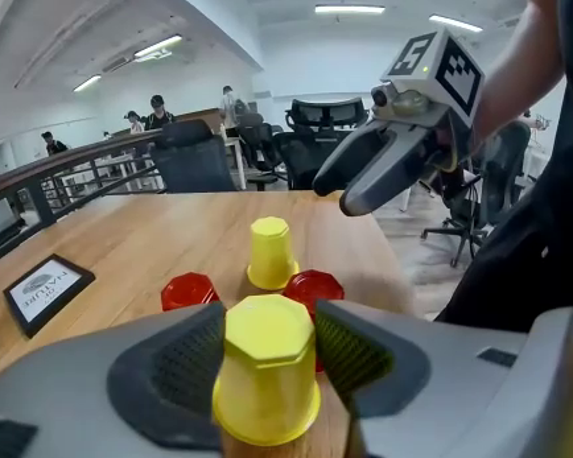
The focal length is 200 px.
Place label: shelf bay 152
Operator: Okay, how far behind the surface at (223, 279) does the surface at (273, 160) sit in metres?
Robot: Depth difference is 2.29 metres.
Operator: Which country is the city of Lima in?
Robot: Lima is in Peru.
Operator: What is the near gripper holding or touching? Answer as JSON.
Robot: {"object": "yellow cup"}
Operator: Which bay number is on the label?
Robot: Bay 152
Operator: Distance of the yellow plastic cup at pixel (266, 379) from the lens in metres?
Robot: Close to 0.10 metres.
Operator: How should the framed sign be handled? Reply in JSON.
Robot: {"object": "framed sign", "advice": "Grip it gently by the frame edges and avoid pressing on the front."}
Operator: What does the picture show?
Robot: A gripper is at a yellow cup on a wooden table with other red and yellow cups, while a second gripper is held nearby in an office-like room.
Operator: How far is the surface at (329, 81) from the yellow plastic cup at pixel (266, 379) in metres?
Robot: Best guess: 4.77 metres.
